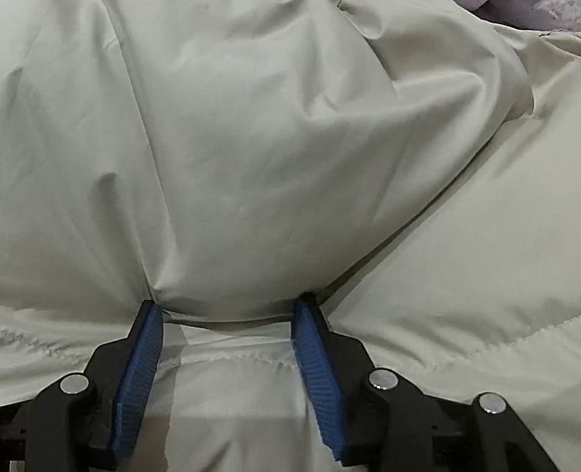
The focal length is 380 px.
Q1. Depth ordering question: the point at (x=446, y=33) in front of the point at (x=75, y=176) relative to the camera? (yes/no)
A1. no

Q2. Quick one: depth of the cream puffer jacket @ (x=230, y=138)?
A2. Approximately 10.0cm.

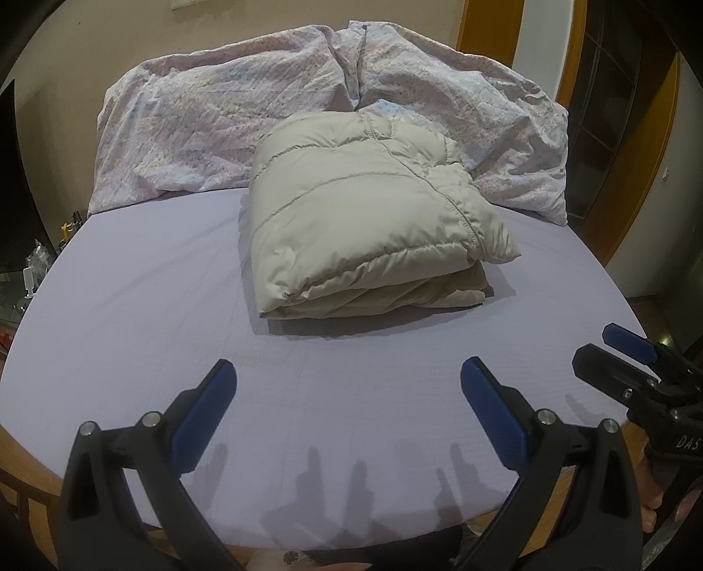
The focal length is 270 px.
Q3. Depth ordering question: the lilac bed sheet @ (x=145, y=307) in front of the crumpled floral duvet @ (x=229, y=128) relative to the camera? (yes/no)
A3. yes

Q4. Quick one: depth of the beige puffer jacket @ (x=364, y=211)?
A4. Approximately 21.2cm.

